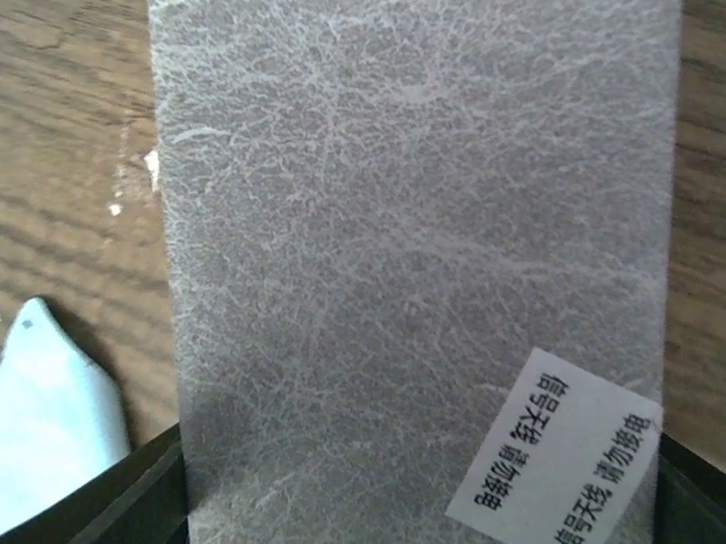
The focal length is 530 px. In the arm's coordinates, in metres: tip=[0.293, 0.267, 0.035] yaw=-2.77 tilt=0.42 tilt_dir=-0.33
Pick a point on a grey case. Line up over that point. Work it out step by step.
Grey case: at (415, 121)
Where the gripper would land: (414, 445)
Offset right in the image ≈ 0.007 m
Offset up in the image ≈ 0.055 m
Image right, in the arm's axes = (cos(yaw), sin(yaw)) = (cos(-2.77), sin(-2.77)) = (-0.932, -0.363)
Image up, in the arm's axes = (-sin(yaw), cos(yaw)) = (0.363, -0.932)
Move = offset right · image right + offset up · image up = 0.007 · (-0.932, -0.363) + 0.055 · (0.363, -0.932) = (0.013, -0.054) m
Goal = tip + move = (0.293, 0.267) + (0.013, -0.054) = (0.306, 0.213) m
Distance to move = √(0.013² + (-0.054)²) = 0.056 m
Already lined up (within 0.02 m)? 0.056 ≥ 0.02, so no
